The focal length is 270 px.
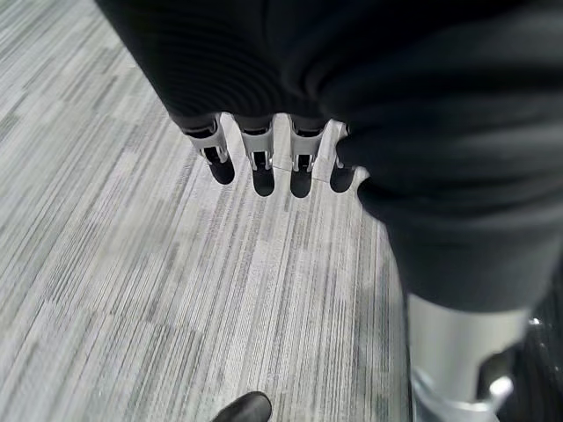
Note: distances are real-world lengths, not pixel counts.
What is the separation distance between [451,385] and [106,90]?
96.9 cm

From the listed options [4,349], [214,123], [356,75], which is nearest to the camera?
[356,75]

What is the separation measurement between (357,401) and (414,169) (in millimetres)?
611

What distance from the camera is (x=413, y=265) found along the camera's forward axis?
0.241 feet

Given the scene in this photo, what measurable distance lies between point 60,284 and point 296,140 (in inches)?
23.44

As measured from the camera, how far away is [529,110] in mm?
45

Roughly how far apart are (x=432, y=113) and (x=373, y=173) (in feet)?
0.069

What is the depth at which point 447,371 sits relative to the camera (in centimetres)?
8.7

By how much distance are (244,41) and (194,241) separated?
1.859 ft

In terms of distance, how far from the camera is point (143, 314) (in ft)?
1.689

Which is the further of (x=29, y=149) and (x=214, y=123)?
(x=29, y=149)

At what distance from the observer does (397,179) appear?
0.063m

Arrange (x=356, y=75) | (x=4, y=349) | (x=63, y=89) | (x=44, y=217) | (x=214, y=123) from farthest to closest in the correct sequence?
(x=63, y=89) > (x=44, y=217) > (x=4, y=349) > (x=214, y=123) > (x=356, y=75)

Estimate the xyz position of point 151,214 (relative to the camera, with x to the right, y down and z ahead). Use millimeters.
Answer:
(-289, -26, 590)

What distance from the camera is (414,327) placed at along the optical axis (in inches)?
3.58

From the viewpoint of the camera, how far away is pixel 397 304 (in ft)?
2.106

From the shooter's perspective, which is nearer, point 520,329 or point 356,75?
point 356,75

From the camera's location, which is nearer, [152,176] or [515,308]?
[515,308]

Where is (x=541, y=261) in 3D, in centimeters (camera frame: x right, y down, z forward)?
(5.7, 0.8, 6.2)

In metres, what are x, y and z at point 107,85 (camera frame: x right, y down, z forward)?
(-0.497, -0.394, 0.768)

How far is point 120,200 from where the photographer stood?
1.976ft

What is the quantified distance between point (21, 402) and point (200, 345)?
28.4cm

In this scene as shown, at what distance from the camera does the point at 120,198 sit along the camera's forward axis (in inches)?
23.75
